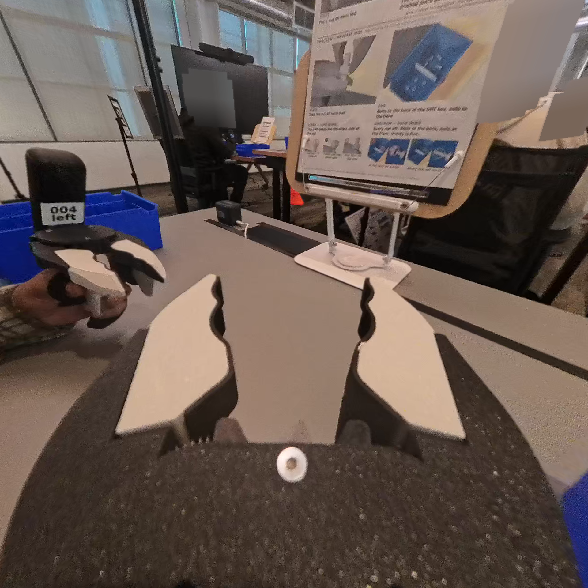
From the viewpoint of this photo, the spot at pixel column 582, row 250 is 1.32 m away.
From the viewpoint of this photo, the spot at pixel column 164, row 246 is 0.61 m away.
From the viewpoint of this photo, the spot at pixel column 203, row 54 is 3.42 m away.
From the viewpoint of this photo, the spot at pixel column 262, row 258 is 0.57 m away.
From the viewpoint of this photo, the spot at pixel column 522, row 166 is 0.77 m away.
